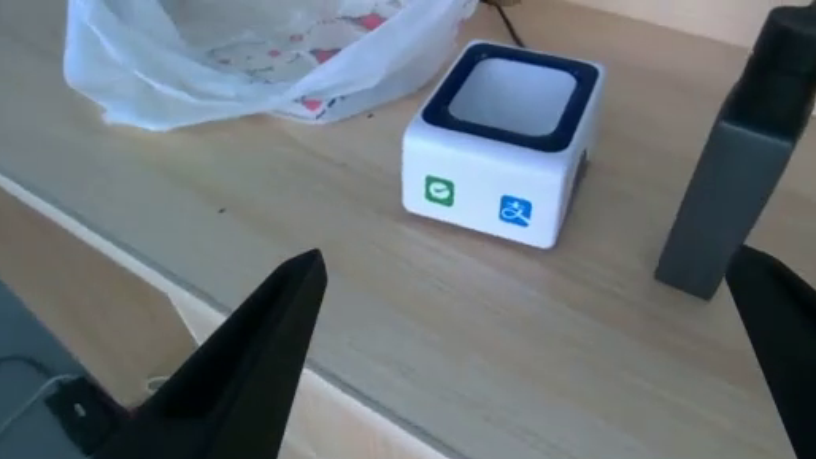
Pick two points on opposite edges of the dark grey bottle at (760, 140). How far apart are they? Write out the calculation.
Real size ~ 3.3 cm
Endpoints: (716, 118), (791, 156)
Size in the image = sqrt((791 - 716)**2 + (156 - 118)**2) = 84 px
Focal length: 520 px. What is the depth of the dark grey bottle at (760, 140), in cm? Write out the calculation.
Distance = focal length * real size / size in the image = 520 * 3.3 / 84 = 20.4 cm
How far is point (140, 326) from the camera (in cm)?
121.1
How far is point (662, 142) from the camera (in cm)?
38.5
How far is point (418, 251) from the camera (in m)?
0.304
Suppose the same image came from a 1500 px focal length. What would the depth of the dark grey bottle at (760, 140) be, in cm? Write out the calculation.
Distance = focal length * real size / size in the image = 1500 * 3.3 / 84 = 58.9 cm
